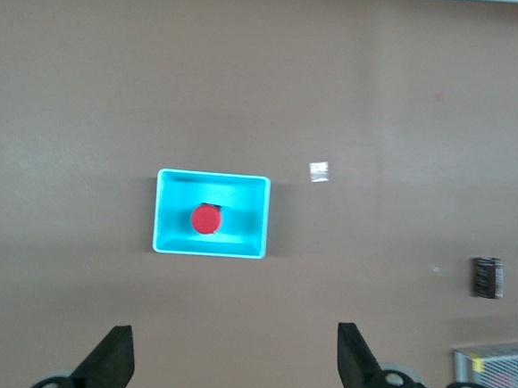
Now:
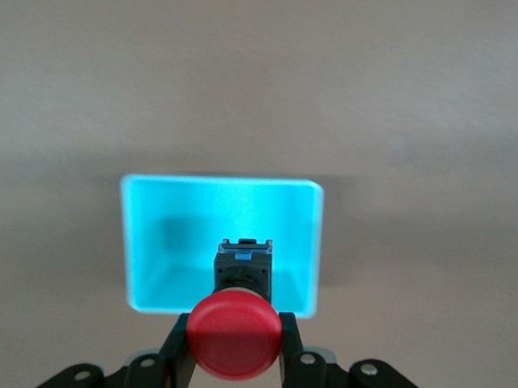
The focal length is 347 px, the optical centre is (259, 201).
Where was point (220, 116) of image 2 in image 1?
[213, 144]
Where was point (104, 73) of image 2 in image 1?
[145, 116]
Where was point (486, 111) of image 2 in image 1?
[366, 150]
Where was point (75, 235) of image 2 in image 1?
[113, 214]
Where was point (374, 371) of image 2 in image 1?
on the gripper
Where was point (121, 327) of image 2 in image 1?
[135, 281]
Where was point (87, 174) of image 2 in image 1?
[126, 175]
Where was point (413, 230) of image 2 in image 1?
[327, 219]
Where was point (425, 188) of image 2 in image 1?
[334, 194]
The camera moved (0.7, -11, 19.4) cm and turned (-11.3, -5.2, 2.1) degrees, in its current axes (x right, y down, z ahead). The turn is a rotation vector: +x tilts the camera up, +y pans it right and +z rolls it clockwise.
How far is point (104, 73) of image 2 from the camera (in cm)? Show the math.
Match in image 1: (145, 116)
Lens distortion: small
Without the rotation = (145, 116) rotated by (11.3, 5.2, -2.1) degrees = (168, 46)
Shift in x = 168 − 104 = 64 px
Pixels from centre = 168 − 259 = -91 px
Depth = (focal length × move right − pixels from centre × move ahead) / shift = (347 × 0.7 − (-91) × 19.4) / 64 = (242.9 − (-1765.4)) / 64 = 2008.3 / 64 = 31.4 cm
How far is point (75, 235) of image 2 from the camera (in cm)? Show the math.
Match in image 1: (113, 214)
Lens distortion: small
Without the rotation = (113, 214) rotated by (11.3, 5.2, -2.1) degrees = (147, 150)
Shift in y = 150 − 235 = -85 px
Pixels from centre = 150 − 201 = -51 px
Depth = (focal length × move down − pixels from centre × move ahead) / shift = (347 × (-11) − (-51) × 19.4) / (-85) = (-3817 − (-989.4)) / (-85) = -2827.6 / (-85) = 33.3 cm
